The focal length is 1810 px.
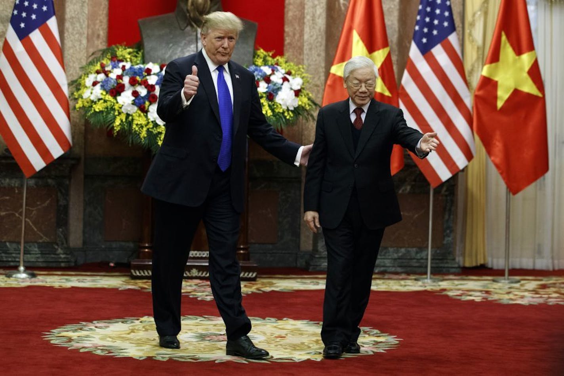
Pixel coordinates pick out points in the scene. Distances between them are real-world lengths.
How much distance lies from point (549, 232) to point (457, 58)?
12.3 ft

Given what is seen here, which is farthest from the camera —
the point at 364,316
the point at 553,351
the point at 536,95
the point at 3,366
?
the point at 536,95

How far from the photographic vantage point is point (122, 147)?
1825cm

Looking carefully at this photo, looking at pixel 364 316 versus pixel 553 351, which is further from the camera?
pixel 364 316

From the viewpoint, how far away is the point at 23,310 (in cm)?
1177

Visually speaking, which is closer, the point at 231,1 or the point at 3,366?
the point at 3,366

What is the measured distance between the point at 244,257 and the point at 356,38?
2.23 meters

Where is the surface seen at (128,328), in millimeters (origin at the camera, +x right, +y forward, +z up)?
(-897, 10555, -821)

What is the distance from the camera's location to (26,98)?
616 inches

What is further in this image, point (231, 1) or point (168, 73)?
point (231, 1)

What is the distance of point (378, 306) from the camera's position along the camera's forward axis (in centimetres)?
1318

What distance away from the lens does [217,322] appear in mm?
11164

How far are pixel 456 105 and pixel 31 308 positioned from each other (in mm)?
5503

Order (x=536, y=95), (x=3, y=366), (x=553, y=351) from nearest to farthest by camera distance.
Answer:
(x=3, y=366) → (x=553, y=351) → (x=536, y=95)

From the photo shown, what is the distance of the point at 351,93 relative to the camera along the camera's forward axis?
9.32m

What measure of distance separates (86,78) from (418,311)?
182 inches

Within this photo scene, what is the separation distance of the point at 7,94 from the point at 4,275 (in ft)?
5.28

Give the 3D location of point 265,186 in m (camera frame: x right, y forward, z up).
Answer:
(-0.16, 18.44, 0.01)

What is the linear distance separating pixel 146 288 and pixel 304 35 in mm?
4925

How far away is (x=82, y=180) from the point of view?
18.2 metres

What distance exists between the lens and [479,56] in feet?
61.8

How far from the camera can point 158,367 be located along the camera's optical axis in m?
8.32

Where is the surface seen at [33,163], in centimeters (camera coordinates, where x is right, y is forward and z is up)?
(-217, 1576, 22)
